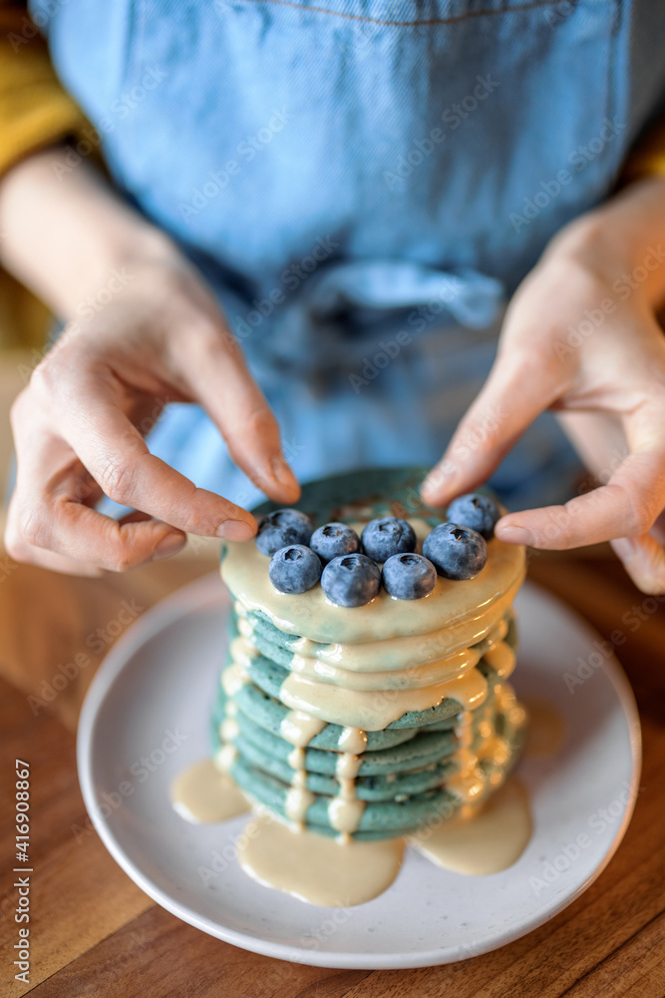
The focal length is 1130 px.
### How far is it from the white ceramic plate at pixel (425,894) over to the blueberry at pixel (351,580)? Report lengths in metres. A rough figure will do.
The distance of the white ceramic plate at pixel (425,894) from the blueberry at pixel (351,580) is about 0.11 metres.

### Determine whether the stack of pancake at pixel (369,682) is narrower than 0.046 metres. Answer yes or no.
No

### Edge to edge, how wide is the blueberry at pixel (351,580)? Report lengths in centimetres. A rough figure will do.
A gripper closing on the blueberry at pixel (351,580) needs an opening of about 2 centimetres.

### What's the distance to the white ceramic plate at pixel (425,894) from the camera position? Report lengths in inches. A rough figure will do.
The white ceramic plate at pixel (425,894) lies at roughly 14 inches from the camera.

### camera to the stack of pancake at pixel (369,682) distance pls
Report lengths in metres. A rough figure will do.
The stack of pancake at pixel (369,682) lies at roughly 0.34 metres from the camera.

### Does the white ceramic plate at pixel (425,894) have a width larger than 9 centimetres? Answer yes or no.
Yes

